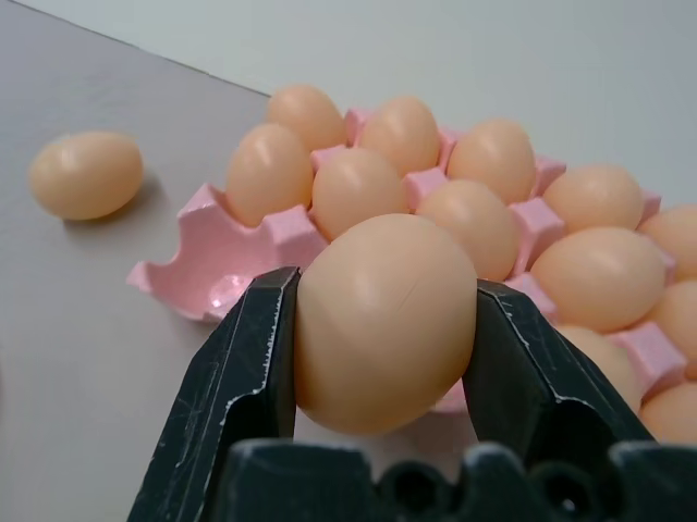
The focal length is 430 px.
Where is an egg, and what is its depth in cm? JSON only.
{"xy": [386, 315], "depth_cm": 7.8}
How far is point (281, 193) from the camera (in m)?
0.18
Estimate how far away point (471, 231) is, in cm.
16.0
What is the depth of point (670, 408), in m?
0.14
